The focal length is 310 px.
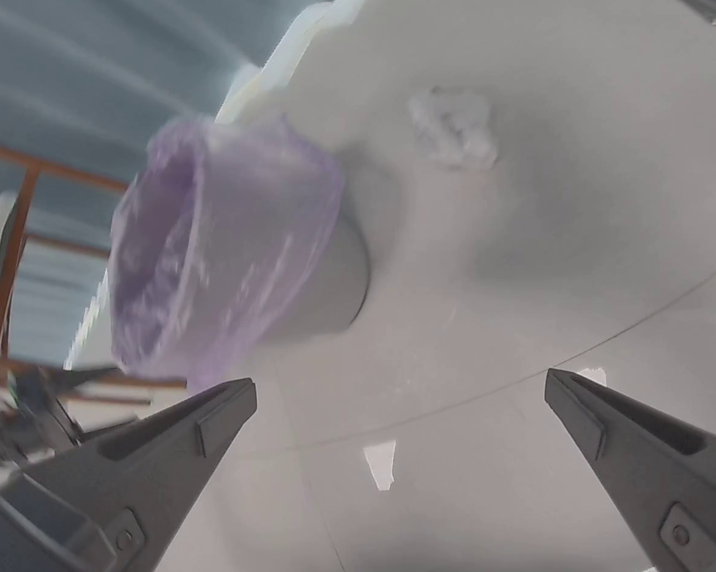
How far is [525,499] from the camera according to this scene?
0.261 metres

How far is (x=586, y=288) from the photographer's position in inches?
9.83

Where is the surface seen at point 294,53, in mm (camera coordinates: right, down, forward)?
(-161, -513, 588)

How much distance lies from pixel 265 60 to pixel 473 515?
870 millimetres

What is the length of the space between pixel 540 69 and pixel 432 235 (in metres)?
0.250

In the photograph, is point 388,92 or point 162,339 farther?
point 388,92

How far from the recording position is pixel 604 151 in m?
0.239

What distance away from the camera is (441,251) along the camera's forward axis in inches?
13.58

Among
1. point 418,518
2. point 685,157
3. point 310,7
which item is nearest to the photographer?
point 685,157

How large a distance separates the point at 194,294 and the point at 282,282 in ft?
0.207

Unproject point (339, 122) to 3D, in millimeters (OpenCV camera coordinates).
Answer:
(-36, -265, 469)

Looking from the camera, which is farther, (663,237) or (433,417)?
(433,417)

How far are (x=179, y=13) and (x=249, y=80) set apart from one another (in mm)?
237

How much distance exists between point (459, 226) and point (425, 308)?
0.330 feet

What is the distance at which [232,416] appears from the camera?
0.089 m

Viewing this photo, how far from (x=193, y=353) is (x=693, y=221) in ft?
1.459

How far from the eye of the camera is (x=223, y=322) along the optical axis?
0.229m

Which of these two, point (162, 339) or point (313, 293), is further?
point (313, 293)

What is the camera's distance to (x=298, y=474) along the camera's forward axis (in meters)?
0.443

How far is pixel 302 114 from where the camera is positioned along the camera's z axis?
530 mm

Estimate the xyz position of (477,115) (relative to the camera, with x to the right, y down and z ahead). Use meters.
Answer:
(0.128, -0.184, 0.291)

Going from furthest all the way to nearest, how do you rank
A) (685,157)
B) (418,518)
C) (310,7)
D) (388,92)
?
(310,7) → (388,92) → (418,518) → (685,157)

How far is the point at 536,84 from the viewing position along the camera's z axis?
0.929ft
